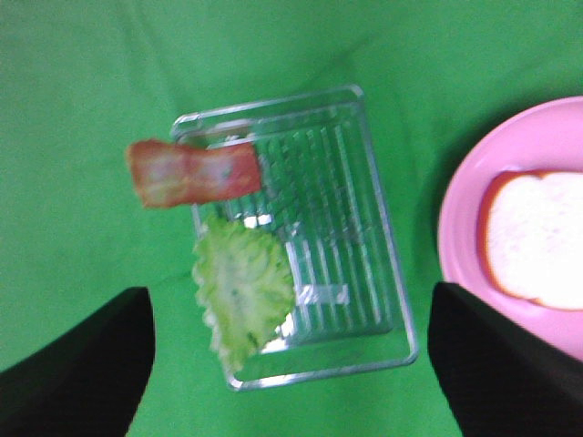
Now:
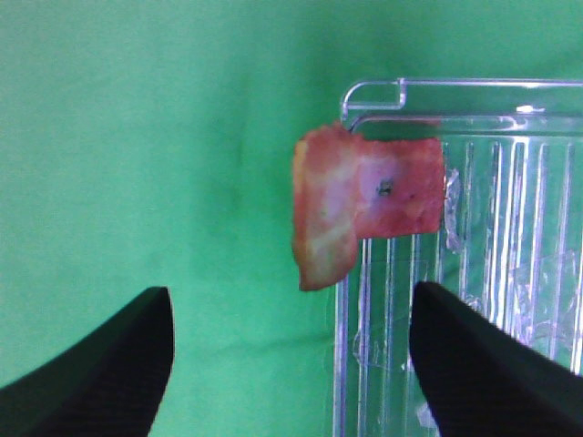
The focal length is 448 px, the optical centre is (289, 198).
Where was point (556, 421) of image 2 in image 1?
on the gripper
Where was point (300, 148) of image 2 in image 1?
[131, 149]
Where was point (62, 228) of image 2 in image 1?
[55, 231]
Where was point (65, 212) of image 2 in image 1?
[55, 222]
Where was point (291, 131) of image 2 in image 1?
hidden
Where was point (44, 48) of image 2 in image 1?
[31, 135]
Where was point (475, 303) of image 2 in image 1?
[294, 228]
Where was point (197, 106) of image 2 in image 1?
[117, 149]
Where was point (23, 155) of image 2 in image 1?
[28, 194]
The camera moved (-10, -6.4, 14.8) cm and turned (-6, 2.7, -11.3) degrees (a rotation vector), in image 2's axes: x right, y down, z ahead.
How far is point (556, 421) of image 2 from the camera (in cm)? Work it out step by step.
Same point in image 1: it moves with the camera, so can't triangulate
Depth: about 6.1 cm
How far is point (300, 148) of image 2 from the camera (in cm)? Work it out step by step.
Same point in image 1: (131, 149)
Lens distortion: small
Without the rotation = (131, 149) rotated by (6, -2.7, 11.3) degrees = (121, 66)
Shift in x = 121 - 300 = -179 px
Pixels from centre = 121 - 289 = -168 px
Depth = (focal length * move right - pixels from centre * move ahead) / shift = (448 * (-10) - (-168) * 14.8) / (-179) = (-4480 - (-2486.4)) / (-179) = -1993.6 / (-179) = 11.1 cm
